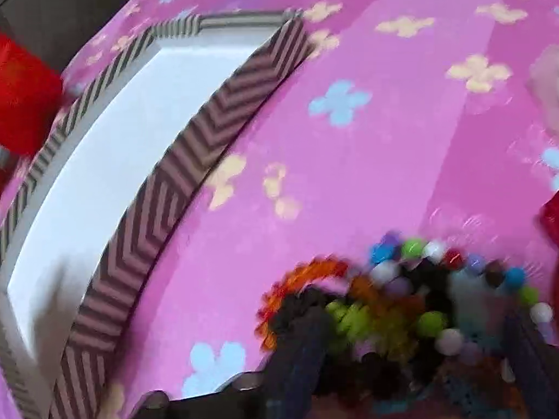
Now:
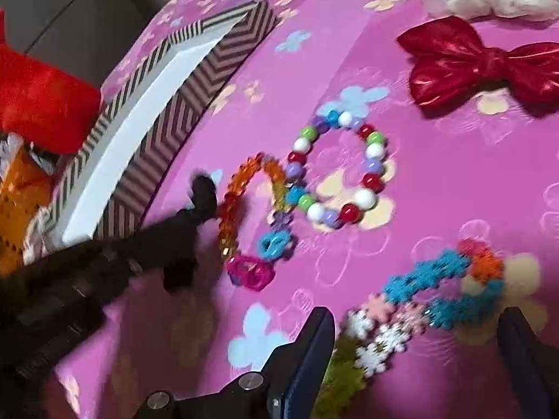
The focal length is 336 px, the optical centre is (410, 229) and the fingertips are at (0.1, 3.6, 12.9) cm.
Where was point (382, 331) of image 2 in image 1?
out of view
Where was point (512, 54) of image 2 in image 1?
out of view
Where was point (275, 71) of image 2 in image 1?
[314, 158]
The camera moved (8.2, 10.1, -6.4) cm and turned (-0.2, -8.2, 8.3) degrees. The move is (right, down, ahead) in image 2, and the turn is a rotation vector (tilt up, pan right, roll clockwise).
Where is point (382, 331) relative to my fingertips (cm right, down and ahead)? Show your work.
Same point in image 1: out of view, so can't triangulate
Depth ≈ 13.1 cm
Right of the camera = (x - centre x) · depth / focal length = (382 - 410) · 13.1 / 336 = -1.1 cm
Down from the camera = (y - centre y) · depth / focal length = (331 - 229) · 13.1 / 336 = 4.0 cm
Offset = (right, down, depth) - fingertips = (-1.1, 4.0, 13.1) - (0.1, 3.6, 12.9) = (-1.2, 0.4, 0.2) cm
Between the fingers? yes
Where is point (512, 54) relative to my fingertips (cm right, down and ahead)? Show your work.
Same point in image 1: out of view, so can't triangulate
Depth ≈ 16.6 cm
Right of the camera ≈ 5.8 cm
Down from the camera ≈ -9.9 cm
Offset = (right, down, depth) - fingertips = (5.8, -9.9, 16.6) - (0.1, 3.6, 12.9) = (5.7, -13.5, 3.7) cm
Between the fingers? no
